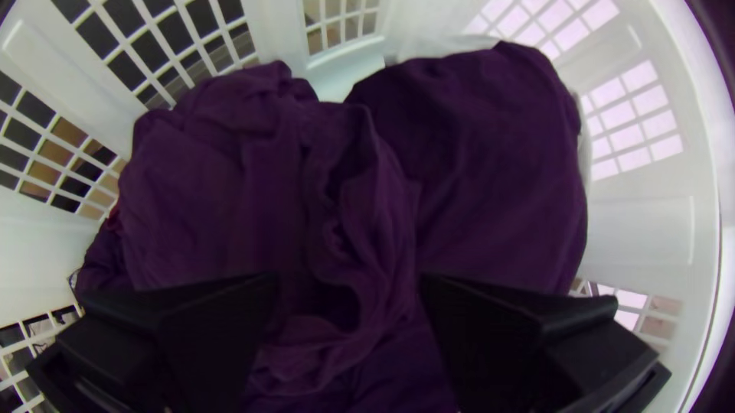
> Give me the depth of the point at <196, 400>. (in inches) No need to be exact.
2 in
